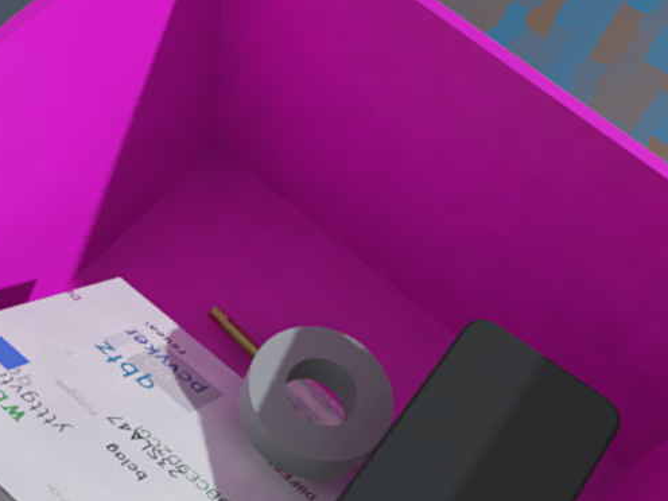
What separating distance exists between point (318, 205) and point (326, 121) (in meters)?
0.079

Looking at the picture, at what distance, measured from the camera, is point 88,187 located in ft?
1.675

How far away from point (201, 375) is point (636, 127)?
34.1cm

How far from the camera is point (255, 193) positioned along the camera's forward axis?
607 millimetres

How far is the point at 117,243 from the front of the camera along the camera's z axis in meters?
0.583

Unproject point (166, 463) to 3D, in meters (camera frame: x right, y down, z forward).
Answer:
(-0.064, 0.082, 0.399)

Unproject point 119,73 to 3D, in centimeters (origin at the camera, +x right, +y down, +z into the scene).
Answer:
(-9.5, -7.8, 46.2)

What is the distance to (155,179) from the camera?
22.59 inches

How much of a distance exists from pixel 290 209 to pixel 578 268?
198 mm

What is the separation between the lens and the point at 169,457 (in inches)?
15.86

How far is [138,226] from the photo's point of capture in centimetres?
58.9

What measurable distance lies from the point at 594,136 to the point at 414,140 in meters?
0.101

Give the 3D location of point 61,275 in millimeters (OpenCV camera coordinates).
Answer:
(-145, 13, 552)

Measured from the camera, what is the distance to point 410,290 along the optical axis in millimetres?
581

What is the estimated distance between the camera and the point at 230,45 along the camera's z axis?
522 mm

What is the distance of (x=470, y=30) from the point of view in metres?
0.401
